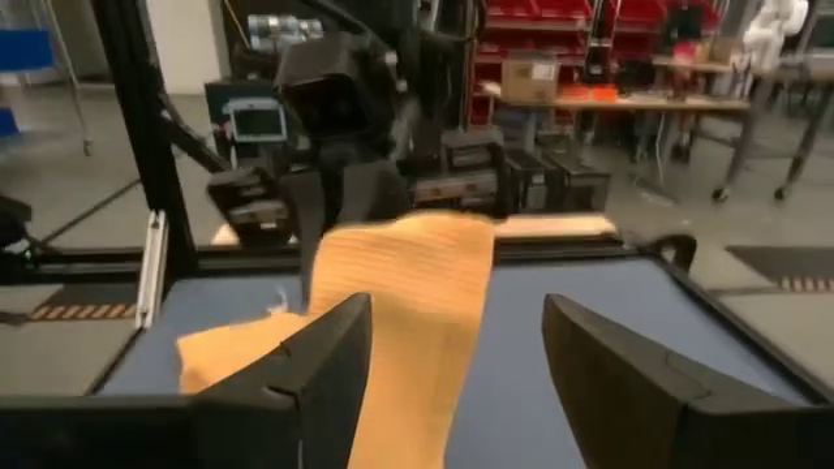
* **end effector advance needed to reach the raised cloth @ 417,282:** 6.8 cm
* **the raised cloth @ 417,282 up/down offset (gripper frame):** down by 2.7 cm
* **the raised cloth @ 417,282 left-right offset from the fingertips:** left by 1.1 cm
